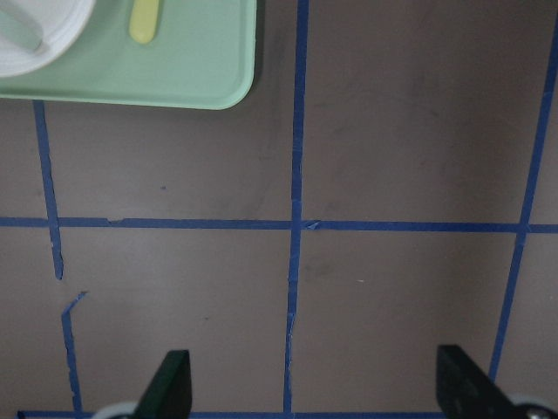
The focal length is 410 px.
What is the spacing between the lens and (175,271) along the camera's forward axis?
0.419 m

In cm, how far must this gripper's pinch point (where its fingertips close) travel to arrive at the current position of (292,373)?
32.2

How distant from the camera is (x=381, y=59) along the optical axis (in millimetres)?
368

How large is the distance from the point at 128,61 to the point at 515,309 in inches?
18.48

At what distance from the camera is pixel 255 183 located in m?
0.396

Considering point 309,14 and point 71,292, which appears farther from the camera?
point 71,292

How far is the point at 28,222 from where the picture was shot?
1.314 feet

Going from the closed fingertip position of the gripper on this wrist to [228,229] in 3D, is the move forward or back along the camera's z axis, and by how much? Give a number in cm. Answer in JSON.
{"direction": "forward", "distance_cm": 24.8}

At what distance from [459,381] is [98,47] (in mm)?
375

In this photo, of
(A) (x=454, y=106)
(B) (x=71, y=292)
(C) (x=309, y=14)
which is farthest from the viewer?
(B) (x=71, y=292)

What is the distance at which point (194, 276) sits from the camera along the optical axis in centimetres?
42.2

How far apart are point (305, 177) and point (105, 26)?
0.224m

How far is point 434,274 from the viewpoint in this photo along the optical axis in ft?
1.405

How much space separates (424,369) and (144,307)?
1.049ft

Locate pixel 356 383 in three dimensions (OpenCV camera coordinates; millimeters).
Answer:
(87, 198, 463)

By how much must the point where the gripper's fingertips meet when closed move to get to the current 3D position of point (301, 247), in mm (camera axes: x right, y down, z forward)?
(9, -20, 255)

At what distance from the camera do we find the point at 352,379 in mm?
461

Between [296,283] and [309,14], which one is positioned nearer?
[309,14]

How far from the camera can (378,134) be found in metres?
0.386

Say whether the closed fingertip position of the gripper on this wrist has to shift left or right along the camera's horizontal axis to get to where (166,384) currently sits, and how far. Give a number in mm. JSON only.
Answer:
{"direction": "left", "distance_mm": 46}

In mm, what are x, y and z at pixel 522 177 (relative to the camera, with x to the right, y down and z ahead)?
(241, -33, 401)

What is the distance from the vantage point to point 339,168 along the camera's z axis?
1.294 feet

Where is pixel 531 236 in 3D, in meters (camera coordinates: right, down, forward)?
(0.261, 0.026, 0.419)

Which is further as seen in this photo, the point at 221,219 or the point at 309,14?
the point at 221,219

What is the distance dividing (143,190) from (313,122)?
177 millimetres

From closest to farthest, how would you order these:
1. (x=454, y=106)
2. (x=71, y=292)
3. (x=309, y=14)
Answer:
(x=309, y=14) < (x=454, y=106) < (x=71, y=292)

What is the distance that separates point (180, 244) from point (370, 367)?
0.252m
